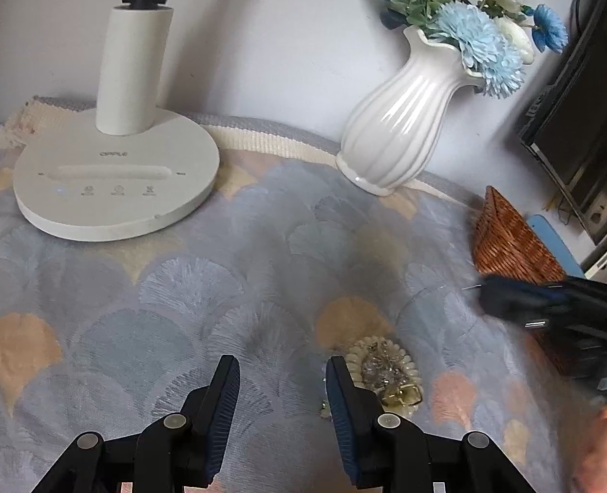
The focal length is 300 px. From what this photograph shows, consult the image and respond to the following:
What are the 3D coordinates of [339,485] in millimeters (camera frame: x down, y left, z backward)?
(111, -19, -107)

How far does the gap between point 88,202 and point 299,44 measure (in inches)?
9.70

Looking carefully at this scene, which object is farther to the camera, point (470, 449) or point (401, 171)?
point (401, 171)

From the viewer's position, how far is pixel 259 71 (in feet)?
0.893

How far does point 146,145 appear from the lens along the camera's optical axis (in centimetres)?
19.1

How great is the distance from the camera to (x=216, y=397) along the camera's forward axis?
0.082m

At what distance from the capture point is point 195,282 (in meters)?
0.153

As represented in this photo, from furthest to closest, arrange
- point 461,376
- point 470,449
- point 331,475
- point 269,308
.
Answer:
point 461,376 → point 269,308 → point 331,475 → point 470,449

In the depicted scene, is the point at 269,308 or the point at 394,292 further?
the point at 394,292

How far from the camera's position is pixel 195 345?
129 mm

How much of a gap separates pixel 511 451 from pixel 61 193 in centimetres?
37.4

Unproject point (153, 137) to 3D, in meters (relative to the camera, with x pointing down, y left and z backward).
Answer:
(-0.086, 0.112, -0.199)

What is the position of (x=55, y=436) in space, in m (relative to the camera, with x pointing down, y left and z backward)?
(0.073, 0.100, -0.071)

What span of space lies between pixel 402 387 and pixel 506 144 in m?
0.494

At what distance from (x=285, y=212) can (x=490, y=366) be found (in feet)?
0.724

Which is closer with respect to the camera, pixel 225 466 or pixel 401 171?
pixel 225 466

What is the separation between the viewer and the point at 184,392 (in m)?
0.112

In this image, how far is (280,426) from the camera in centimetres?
11.9

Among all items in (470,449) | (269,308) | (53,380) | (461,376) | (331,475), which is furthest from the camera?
(461,376)

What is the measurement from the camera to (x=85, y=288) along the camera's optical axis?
4.77 inches

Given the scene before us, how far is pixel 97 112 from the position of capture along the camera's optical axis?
174 millimetres

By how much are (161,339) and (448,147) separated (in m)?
0.459

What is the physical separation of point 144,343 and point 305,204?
163 millimetres
